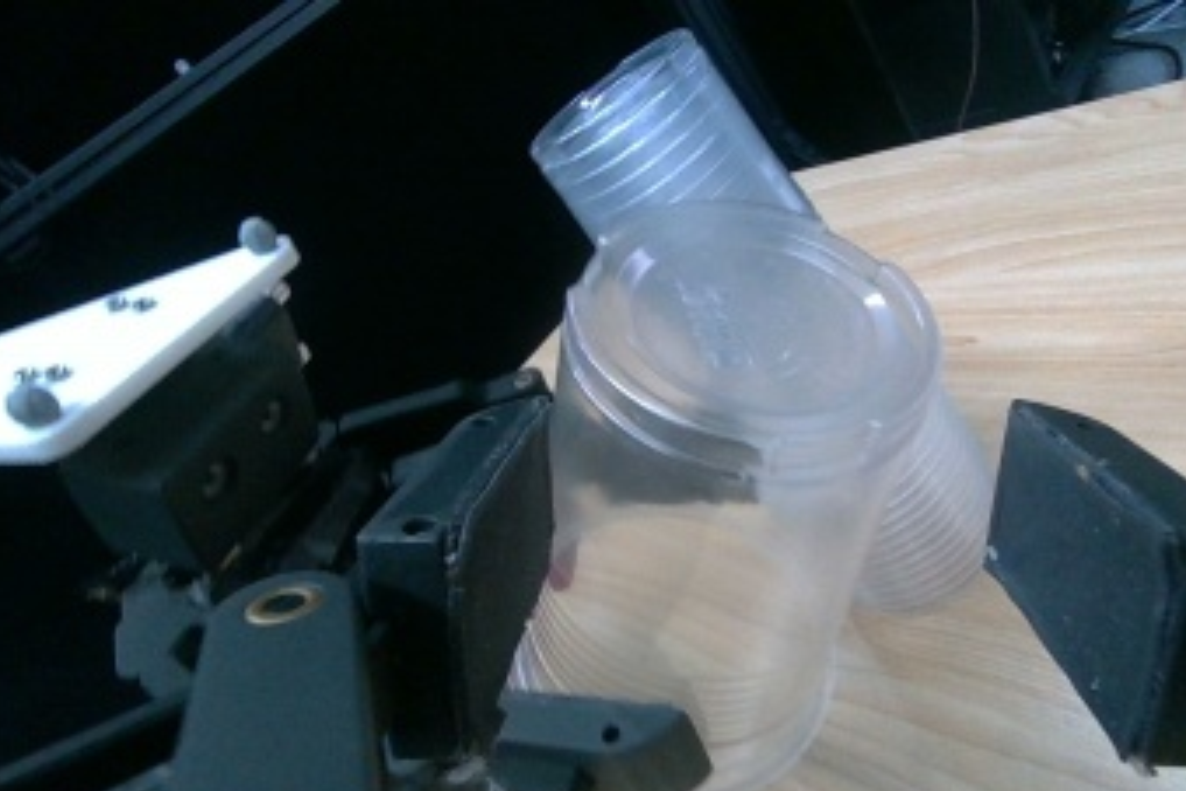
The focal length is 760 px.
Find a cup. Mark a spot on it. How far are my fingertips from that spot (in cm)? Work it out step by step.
Where the fingertips would meet: at (758, 463), depth ≈ 11.2 cm
Cup: at (652, 145), depth ≈ 17.6 cm
Ahead = object depth - fingertip depth = 17.6 - 11.2 = 6.4 cm
Right of the fingertips ≈ -1.9 cm
Down from the fingertips ≈ -7.0 cm
Total distance = √(ahead² + right² + down²) = √(6.4² + (-1.9)² + (-7.0)²) = 9.7 cm
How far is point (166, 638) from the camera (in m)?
0.155
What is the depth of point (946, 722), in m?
0.224
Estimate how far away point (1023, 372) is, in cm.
30.6
